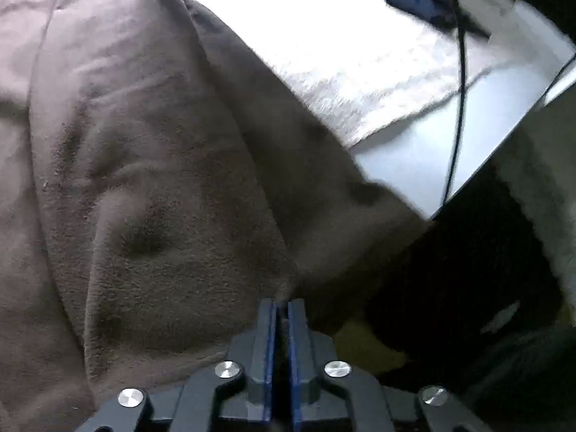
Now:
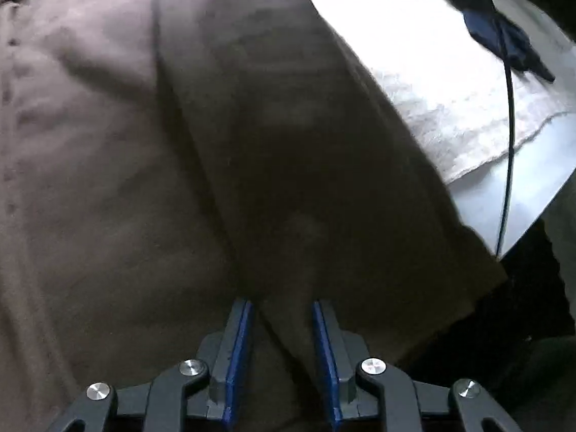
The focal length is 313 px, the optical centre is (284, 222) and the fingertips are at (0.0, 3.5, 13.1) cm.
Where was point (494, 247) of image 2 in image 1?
[419, 200]
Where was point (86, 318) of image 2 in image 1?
out of view
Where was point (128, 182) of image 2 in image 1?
[21, 195]
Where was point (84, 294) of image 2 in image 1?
out of view
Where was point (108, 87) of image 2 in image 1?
[11, 116]
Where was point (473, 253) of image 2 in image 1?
[385, 207]
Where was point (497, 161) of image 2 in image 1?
[418, 116]
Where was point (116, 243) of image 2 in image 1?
[14, 249]
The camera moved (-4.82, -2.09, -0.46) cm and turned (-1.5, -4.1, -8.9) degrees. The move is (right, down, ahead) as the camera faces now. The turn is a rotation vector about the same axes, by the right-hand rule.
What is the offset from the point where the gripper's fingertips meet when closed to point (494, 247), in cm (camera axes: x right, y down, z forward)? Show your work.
Same point in image 1: (419, 200)
Lens distortion: too large to triangulate
Estimated depth: about 19.8 cm
Right of the camera: about 15.9 cm
Down from the camera: about 1.9 cm
From the fingertips = (right, down, depth) - fingertips = (15.9, 1.9, 19.8) - (0.0, 3.5, 13.1) = (15.9, -1.6, 6.7) cm
If I closed now, would that point be between the fingertips? no
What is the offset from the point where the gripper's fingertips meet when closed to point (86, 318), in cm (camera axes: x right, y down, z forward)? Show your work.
Same point in image 1: out of view, so can't triangulate
Estimated depth: about 11.9 cm
Right of the camera: about -9.2 cm
Down from the camera: about 4.4 cm
From the fingertips = (right, down, depth) - fingertips = (-9.2, 4.4, 11.9) - (0.0, 3.5, 13.1) = (-9.2, 0.9, -1.2) cm
If I closed now, would that point be between the fingertips? no
